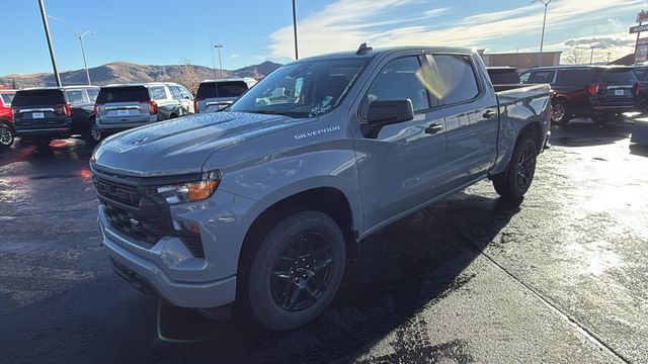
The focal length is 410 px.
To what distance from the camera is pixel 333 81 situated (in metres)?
3.49

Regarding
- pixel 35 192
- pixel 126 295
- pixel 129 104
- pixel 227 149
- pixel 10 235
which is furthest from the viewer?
pixel 129 104

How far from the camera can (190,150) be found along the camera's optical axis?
2.47m

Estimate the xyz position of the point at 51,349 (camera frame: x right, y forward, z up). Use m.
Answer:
(-1.90, 2.88, -1.17)

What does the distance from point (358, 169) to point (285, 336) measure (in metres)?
1.32

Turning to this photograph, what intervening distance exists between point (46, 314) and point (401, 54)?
3.68 metres

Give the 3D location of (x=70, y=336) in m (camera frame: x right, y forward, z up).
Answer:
(-1.85, 3.02, -1.13)

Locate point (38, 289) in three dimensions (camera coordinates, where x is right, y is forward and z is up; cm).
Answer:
(-259, 375, -98)

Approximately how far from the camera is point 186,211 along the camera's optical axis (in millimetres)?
2361

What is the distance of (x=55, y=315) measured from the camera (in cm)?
331

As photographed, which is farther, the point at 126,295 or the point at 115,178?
the point at 126,295

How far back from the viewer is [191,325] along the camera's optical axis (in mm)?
3117

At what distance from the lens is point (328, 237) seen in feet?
9.96

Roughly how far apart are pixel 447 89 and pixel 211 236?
2828mm

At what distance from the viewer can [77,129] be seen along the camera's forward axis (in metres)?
13.4

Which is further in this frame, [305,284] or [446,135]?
[446,135]

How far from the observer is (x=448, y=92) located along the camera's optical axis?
4.10 metres

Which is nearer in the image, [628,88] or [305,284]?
[305,284]

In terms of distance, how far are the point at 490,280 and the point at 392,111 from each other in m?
1.78

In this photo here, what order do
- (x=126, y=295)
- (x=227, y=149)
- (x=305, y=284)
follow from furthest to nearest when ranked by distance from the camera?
(x=126, y=295)
(x=305, y=284)
(x=227, y=149)

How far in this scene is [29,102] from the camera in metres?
12.4

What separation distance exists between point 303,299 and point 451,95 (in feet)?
8.15

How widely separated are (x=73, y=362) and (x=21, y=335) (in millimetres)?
677
